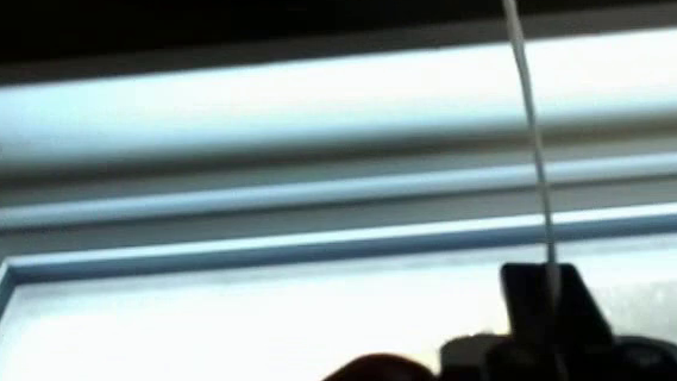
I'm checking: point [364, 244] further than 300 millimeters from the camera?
Yes.
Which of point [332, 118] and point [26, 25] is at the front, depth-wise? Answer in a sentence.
Point [332, 118] and point [26, 25] differ in depth, and the closer of them is point [332, 118].
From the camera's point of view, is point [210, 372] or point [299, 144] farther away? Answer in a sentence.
From the camera's viewpoint, the farther of point [299, 144] and point [210, 372] is point [299, 144].
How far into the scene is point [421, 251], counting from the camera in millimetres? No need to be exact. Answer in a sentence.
Point [421, 251] lies at roughly 499 millimeters from the camera.
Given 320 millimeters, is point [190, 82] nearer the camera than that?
No.
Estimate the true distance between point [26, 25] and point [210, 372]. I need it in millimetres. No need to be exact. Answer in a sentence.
The real-world distance between point [26, 25] and point [210, 372] is approximately 392 millimeters.
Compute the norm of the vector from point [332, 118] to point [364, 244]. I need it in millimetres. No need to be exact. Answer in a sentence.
Measured point to point, point [332, 118] and point [364, 244] are 79 millimeters apart.
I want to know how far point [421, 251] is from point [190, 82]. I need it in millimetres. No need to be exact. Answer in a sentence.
The segment joining point [421, 251] and point [190, 82] has a length of 165 millimeters.
